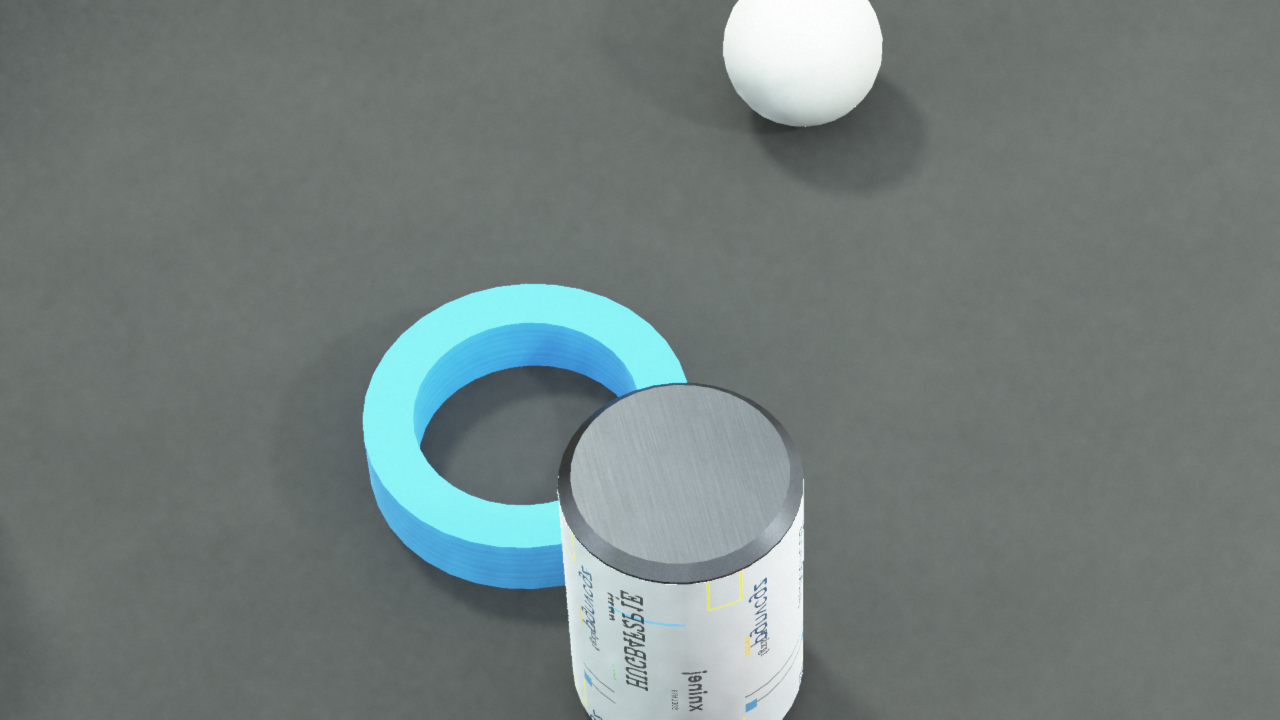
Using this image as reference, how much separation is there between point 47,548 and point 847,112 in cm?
32.2

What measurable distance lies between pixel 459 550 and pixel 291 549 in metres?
0.061

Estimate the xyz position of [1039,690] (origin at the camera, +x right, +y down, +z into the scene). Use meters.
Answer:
(0.128, 0.106, 1.191)

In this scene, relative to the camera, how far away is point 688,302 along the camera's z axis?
50.88 inches

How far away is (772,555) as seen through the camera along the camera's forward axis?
1103 millimetres

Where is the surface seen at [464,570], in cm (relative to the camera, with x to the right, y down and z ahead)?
(-5.8, 6.9, 122.0)

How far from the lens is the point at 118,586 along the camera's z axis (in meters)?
1.227

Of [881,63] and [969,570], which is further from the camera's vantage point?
[881,63]

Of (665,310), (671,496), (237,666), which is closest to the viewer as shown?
(671,496)

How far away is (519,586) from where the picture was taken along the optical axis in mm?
1221

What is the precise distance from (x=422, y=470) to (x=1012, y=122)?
0.266 meters

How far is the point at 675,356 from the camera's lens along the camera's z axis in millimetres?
1248

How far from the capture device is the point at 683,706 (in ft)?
3.765

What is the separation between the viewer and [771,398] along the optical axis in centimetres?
126.6

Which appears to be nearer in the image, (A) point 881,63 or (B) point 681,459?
(B) point 681,459

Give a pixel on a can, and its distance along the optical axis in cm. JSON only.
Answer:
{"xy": [683, 557], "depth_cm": 109.4}

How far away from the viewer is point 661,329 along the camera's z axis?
128.6 centimetres

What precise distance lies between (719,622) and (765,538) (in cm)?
3.2
